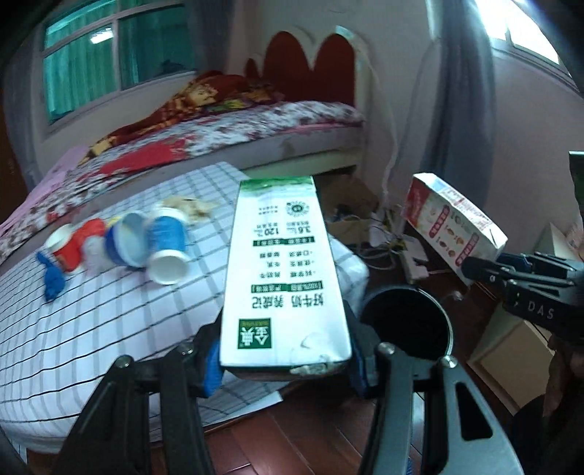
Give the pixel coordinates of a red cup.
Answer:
(69, 249)

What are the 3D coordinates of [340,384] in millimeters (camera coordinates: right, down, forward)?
(154, 372, 520)

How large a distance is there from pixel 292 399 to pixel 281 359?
553 mm

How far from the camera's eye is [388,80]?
69.5 centimetres

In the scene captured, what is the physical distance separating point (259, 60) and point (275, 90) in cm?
42.3

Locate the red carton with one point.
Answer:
(453,227)

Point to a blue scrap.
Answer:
[52,275]

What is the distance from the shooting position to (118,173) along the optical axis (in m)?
0.505

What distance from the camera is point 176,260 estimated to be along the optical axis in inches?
9.38

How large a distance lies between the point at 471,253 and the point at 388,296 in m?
0.375

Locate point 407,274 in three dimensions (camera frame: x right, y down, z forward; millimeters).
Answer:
(477, 99, 775)

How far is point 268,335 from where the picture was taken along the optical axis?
85 mm

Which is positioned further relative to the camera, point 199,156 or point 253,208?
point 199,156

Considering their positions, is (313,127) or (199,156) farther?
(313,127)

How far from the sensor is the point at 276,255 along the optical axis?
0.362 feet

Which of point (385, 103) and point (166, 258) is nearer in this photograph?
point (166, 258)

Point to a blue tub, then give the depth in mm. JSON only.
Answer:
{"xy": [126, 242], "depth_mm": 246}

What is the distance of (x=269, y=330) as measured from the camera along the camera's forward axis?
86 millimetres

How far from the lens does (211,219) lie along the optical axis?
36.5 centimetres

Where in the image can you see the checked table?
(91, 311)

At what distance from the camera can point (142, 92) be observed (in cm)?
128.5

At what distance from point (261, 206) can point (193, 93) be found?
61.60 inches
